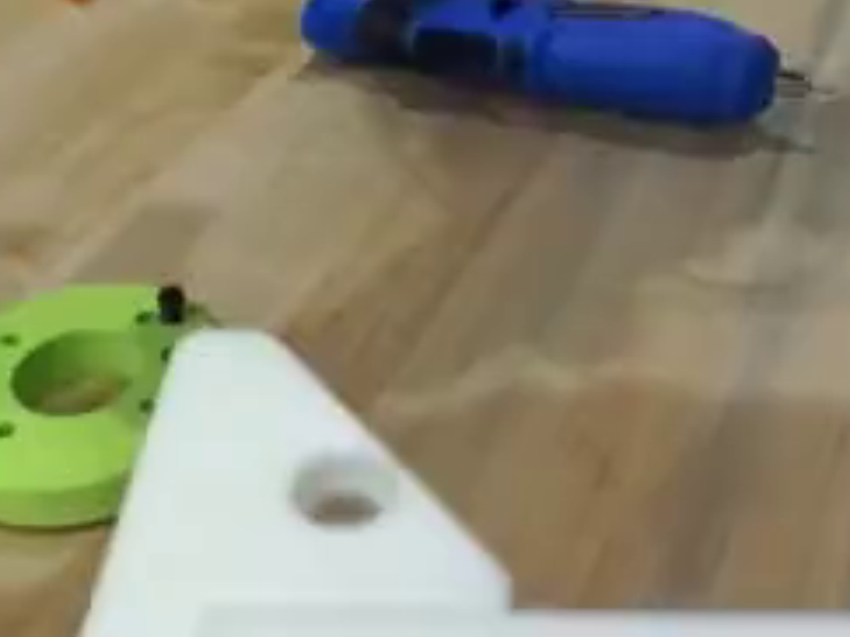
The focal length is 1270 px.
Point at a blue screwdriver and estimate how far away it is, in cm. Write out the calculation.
Position in the image: (638, 61)
Endpoints: (302, 19), (808, 83)
Size in pixels = sqrt((808 - 302)^2 + (83 - 19)^2) = 510 px
Physical size ≈ 22.5 cm
Depth = focal length * physical size / size in pixels = 1270 * 22.5 / 510 = 56.0 cm
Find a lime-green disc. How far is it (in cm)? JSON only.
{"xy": [40, 390], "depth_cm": 38.9}
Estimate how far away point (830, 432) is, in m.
0.389
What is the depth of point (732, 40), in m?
0.506
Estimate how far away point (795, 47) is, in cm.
59.4
